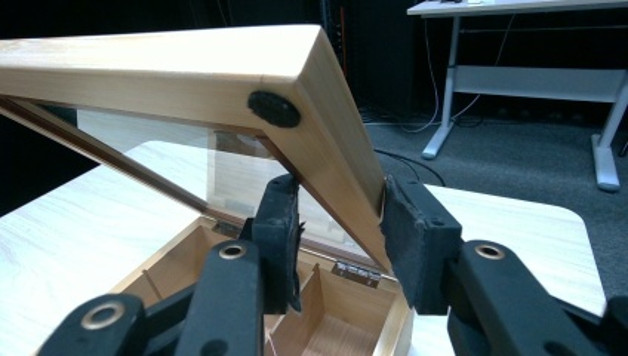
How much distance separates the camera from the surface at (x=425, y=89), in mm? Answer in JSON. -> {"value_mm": 2143}
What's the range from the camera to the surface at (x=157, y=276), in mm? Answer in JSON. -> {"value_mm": 295}
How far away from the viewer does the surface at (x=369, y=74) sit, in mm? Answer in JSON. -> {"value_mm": 2123}
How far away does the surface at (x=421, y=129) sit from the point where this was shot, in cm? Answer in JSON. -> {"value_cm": 210.9}
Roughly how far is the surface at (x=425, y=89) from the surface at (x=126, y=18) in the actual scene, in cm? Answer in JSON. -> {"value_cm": 173.0}
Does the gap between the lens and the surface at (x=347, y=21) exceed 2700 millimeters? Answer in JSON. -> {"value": false}
